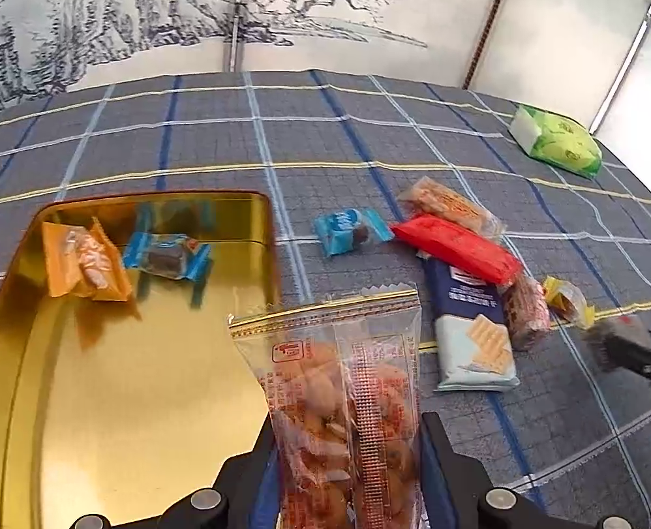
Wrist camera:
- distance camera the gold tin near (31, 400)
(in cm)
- The camera is 19.0 centimetres from the gold tin near (31, 400).
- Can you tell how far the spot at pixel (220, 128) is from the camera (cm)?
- Looks like 43.3 centimetres.
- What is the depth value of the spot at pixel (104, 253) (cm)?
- That's 24.1 centimetres.
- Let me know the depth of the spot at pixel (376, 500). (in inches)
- I'd say 3.9 inches.
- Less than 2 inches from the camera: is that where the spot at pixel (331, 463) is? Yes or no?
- No
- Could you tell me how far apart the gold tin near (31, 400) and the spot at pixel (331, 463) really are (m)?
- Approximately 0.205 metres.
